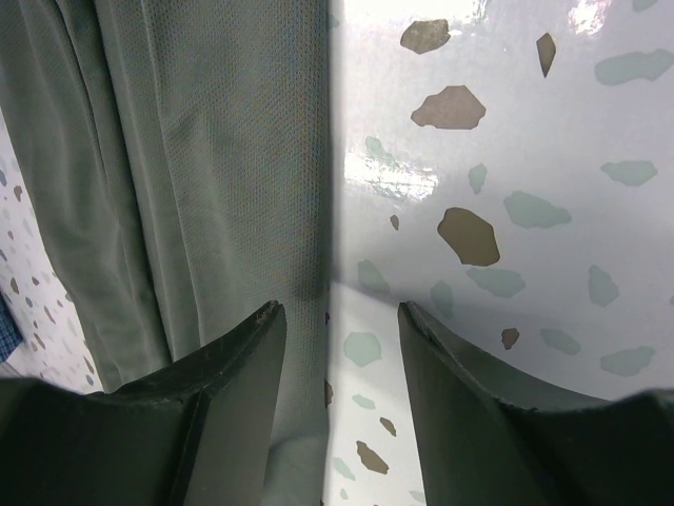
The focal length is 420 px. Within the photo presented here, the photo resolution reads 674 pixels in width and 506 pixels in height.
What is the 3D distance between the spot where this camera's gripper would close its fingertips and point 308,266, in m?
0.022

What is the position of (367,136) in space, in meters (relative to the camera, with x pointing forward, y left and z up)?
(0.133, -0.007, 0.039)

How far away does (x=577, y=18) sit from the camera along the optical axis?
0.302 ft

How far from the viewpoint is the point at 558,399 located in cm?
4.0

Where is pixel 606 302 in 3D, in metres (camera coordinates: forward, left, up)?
(0.113, -0.071, -0.012)

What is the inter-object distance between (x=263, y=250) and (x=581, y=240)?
11.0 cm

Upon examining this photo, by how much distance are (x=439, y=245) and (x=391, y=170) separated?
0.029 meters

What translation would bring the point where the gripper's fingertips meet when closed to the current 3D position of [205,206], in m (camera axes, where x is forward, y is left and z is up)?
(0.021, 0.056, 0.040)

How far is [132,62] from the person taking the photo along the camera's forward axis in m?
0.168

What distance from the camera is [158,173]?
188 millimetres

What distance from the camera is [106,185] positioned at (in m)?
0.215

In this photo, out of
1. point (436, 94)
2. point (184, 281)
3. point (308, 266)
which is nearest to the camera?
point (436, 94)

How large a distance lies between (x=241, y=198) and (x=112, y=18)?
0.096m

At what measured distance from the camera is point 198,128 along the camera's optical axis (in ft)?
0.508

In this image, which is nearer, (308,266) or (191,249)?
(308,266)

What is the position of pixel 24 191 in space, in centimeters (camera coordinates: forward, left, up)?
(30.3, 23.8, 5.1)

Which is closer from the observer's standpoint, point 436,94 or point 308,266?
point 436,94

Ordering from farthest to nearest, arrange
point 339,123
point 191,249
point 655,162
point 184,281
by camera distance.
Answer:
point 184,281 > point 191,249 > point 339,123 > point 655,162

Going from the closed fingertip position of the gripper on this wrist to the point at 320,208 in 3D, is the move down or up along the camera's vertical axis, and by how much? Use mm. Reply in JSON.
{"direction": "up", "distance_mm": 36}

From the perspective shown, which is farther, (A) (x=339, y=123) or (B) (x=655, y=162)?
(A) (x=339, y=123)

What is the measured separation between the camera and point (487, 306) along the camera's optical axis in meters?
0.133

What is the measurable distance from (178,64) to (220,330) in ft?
0.402

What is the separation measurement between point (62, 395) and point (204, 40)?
139 millimetres

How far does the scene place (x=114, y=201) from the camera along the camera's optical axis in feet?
0.712

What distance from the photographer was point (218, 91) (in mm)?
146

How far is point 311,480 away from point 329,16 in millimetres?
217

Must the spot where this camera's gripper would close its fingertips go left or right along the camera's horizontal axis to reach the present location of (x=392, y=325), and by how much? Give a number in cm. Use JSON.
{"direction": "right", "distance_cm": 1.9}
